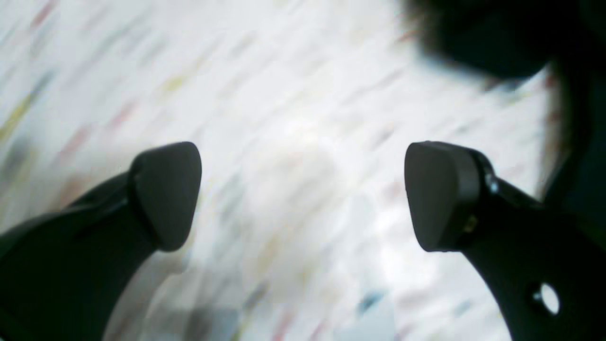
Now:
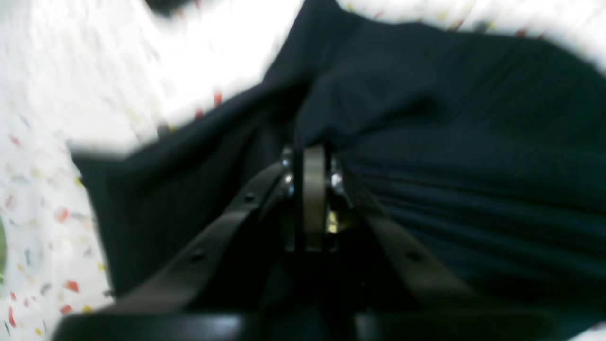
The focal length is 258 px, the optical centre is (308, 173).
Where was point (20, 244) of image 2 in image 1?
out of view
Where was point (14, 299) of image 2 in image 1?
out of view
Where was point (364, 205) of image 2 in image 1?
on the gripper
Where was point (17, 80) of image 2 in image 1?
out of view
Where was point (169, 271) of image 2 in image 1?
on the gripper
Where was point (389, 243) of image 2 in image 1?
on the gripper
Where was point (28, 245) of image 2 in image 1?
out of view
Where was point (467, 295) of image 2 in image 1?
on the gripper
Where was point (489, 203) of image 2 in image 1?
out of view
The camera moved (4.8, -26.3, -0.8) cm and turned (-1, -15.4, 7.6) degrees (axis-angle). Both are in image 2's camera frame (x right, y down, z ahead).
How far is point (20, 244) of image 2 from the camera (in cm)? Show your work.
In image 1: out of view, so can't triangulate
Depth: about 22.6 cm
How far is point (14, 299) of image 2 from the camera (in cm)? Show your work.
In image 1: out of view, so can't triangulate
Depth: about 21.4 cm
